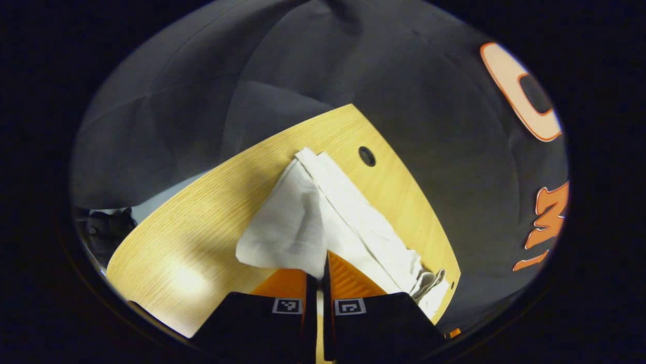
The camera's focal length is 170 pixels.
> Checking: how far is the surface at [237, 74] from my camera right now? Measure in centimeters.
Approx. 28.5 centimeters.
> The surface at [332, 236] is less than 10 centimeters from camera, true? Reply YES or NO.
NO.
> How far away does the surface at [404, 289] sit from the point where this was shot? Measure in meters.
Approx. 0.267 meters.
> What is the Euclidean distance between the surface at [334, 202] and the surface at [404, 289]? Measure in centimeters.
Approx. 29.3 centimeters.
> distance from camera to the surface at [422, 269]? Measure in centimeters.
Approx. 33.1 centimeters.
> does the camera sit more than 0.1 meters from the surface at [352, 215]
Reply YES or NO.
YES.
